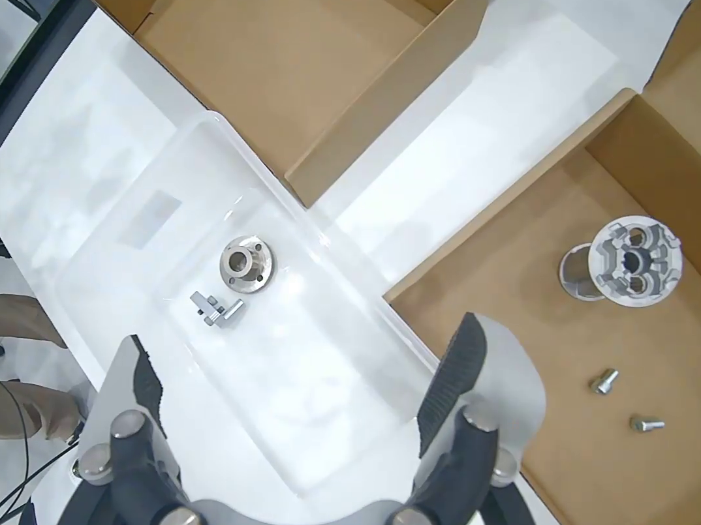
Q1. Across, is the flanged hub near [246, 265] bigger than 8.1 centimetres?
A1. no

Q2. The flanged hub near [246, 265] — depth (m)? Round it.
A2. 0.29 metres

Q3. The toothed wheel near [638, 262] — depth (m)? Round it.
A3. 0.18 metres

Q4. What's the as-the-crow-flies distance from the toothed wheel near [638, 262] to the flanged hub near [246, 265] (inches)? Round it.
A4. 11 inches

